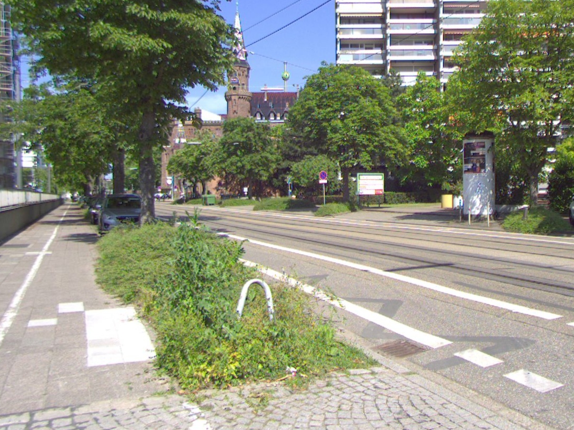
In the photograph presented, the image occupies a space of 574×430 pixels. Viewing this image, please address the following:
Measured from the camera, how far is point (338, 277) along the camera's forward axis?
9.24m

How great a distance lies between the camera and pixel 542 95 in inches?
769

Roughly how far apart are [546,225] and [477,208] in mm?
6491

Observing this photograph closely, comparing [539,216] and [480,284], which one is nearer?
[480,284]

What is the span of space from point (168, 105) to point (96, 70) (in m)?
3.88

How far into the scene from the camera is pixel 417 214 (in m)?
28.6

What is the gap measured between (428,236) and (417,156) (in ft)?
103

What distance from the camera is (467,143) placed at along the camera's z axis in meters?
24.6

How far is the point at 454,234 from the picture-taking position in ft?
52.9

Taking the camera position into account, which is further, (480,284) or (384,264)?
(384,264)

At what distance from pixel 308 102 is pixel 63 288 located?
30827 mm

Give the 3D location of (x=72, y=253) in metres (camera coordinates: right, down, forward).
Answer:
(-4.94, 0.86, 12.69)

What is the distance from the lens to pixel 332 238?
1558cm

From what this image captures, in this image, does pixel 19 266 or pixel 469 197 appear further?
pixel 469 197

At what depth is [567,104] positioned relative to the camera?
20.9 m

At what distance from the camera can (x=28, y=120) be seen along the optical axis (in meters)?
25.0

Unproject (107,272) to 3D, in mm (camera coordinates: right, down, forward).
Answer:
(-2875, 884, 8732)

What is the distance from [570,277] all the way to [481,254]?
3.03 m

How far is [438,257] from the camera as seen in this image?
1078 cm

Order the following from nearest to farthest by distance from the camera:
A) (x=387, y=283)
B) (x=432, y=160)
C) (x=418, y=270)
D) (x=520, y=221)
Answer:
(x=387, y=283)
(x=418, y=270)
(x=520, y=221)
(x=432, y=160)

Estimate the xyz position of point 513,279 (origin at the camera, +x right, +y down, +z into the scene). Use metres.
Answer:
(3.68, 1.01, 8.10)

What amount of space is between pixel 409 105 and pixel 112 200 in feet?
104

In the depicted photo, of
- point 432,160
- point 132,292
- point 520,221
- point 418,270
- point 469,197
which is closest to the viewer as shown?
point 132,292
